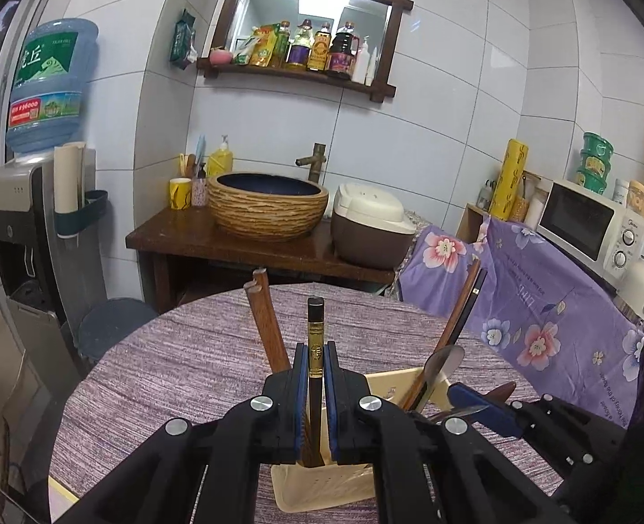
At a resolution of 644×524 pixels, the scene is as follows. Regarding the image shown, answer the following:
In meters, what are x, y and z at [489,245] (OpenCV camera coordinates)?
(0.677, -0.078, 0.974)

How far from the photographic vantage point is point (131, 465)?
4.3 centimetres

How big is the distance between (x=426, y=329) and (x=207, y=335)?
416mm

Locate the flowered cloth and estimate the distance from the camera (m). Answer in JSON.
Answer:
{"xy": [535, 293], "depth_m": 0.706}

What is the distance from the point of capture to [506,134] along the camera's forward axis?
1030mm

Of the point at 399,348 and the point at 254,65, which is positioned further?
the point at 254,65

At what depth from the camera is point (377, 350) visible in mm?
448

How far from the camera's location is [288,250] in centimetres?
74.8

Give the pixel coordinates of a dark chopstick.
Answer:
[316,329]

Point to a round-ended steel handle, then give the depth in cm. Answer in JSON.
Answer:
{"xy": [443, 361], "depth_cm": 19.6}

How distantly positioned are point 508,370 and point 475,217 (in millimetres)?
885

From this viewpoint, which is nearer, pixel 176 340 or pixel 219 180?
pixel 176 340

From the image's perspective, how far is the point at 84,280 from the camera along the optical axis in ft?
2.09

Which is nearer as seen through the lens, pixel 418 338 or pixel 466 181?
pixel 418 338

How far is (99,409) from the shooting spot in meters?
0.22

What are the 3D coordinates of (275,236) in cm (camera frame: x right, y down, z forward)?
(-12.9, -7.1, 75.6)

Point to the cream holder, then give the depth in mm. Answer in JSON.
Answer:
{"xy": [315, 486], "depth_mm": 147}

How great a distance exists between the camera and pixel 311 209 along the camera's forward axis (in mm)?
764

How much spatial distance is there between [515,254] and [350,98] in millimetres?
861

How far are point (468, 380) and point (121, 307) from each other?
3.228ft

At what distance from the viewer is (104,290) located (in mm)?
766
